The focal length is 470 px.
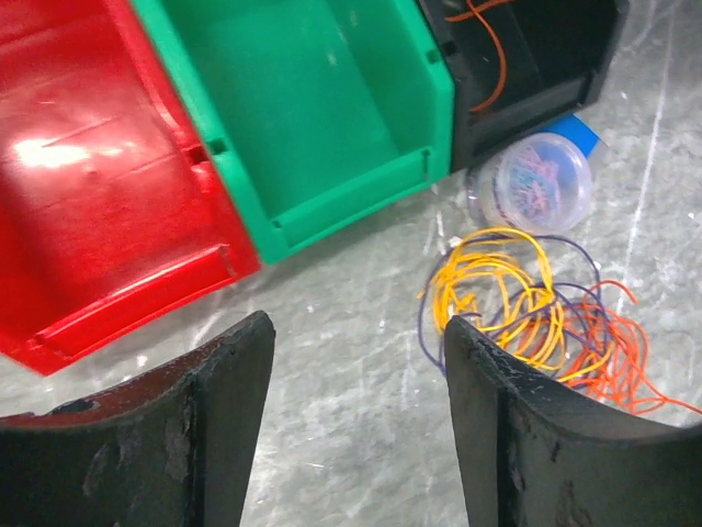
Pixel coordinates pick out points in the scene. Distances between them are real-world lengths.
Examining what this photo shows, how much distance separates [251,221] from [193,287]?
4.9cm

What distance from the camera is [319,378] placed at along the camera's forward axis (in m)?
0.296

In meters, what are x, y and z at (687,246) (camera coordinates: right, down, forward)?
(0.263, -0.013, 0.353)

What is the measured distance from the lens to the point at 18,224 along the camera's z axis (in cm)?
26.4

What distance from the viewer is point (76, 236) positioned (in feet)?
0.886

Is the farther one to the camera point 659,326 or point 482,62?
point 659,326

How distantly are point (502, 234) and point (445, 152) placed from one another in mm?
71

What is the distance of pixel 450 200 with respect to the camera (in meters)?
0.315

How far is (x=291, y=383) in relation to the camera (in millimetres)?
293

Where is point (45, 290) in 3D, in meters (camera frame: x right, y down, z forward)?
(-0.164, 0.015, 0.262)

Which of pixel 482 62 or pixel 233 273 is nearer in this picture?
pixel 233 273

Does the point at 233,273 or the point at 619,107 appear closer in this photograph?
the point at 233,273

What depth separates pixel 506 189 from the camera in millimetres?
266

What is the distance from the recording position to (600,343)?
1.098 feet

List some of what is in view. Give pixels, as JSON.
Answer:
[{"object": "clear tub", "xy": [541, 181]}]

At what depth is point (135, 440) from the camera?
6.5cm

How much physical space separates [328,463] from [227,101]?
23.0 centimetres

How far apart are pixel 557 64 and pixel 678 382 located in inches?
10.09
